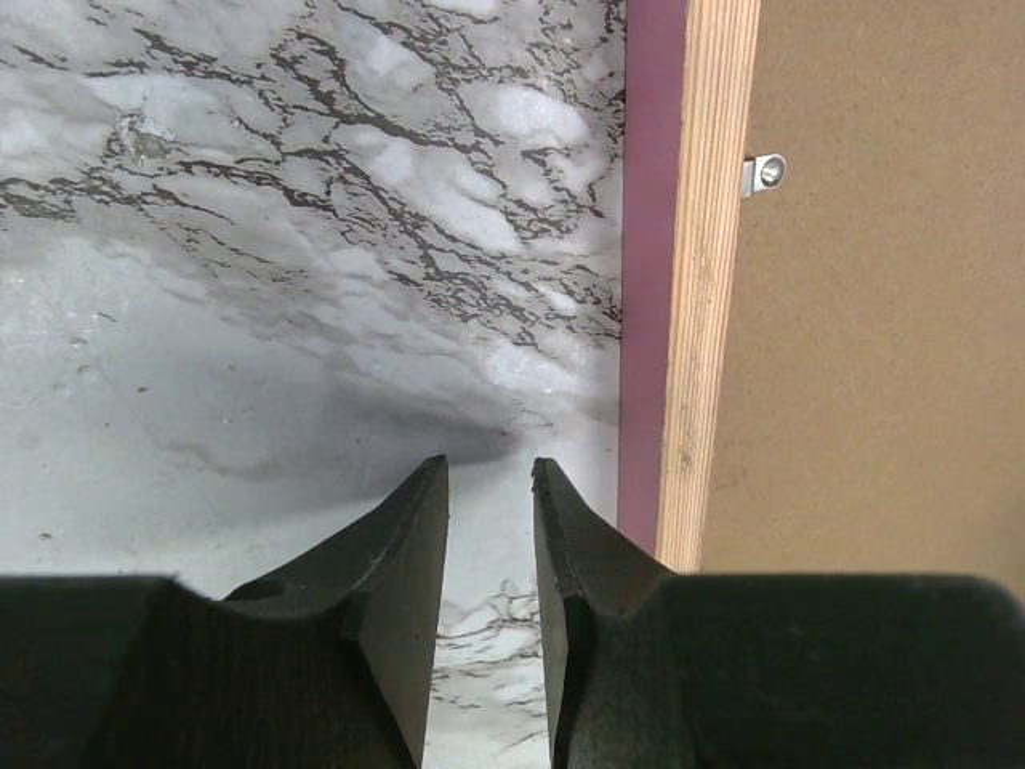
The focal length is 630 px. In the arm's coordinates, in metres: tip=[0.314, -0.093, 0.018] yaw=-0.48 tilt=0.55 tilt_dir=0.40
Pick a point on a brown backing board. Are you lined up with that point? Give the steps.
Brown backing board: at (870, 436)
Spot straight below the gripper: (480, 457)
Error right in the image: about 0.130 m
Error up in the image: about -0.018 m (measured in the arm's xy plane; from this camera angle, the point appears above the landing spot)
Image right, in the arm's axes = (cos(yaw), sin(yaw)) = (cos(-0.48), sin(-0.48)) = (0.887, -0.462)
Image up, in the arm's axes = (-sin(yaw), cos(yaw)) = (0.462, 0.887)
Move = error right * image right + error up * image up = 0.130 * (0.887, -0.462) + (-0.018) * (0.462, 0.887) = (0.107, -0.076) m
Target = tip + move = (0.314, -0.093) + (0.107, -0.076) = (0.421, -0.169) m
Distance to move = sqrt(0.107^2 + (-0.076)^2) = 0.131 m
Lined up (within 0.02 m)? 0.131 >= 0.02, so no
